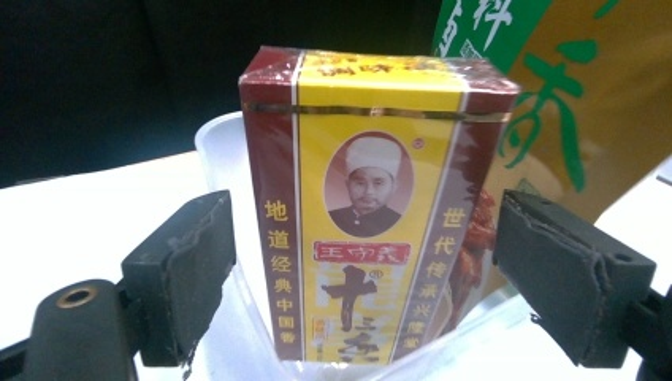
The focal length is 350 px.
Query: How far is the pouch at pixel (571, 96) from where the picture was taken? No need to be exact. Answer in a sentence.
Result: From the look of it, the pouch at pixel (571, 96) is 10 centimetres from the camera.
Query: Depth reading at pixel (92, 145)? No need to be exact. Answer in a sentence.
Result: The distance between the lens and pixel (92, 145) is 100 centimetres.
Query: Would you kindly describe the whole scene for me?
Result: A yellow and dark red box with Chinese writing and an oval portrait of a man in a white hat stands in a translucent whitish container, between two dark gripper fingers. Behind it on the right is a brownish-orange and green package with Chinese characters. The surface below is white, and the background at the upper left is very dark.
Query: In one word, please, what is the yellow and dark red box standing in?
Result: Container
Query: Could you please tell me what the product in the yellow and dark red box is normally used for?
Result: Seasoning food
Query: Based on this photo, what's the distance between pixel (143, 148) and the pouch at pixel (571, 96)? No need to be exact. Answer in a sentence.
Result: From pixel (143, 148) to the pouch at pixel (571, 96) it is 120 centimetres.
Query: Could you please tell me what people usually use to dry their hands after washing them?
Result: A towel
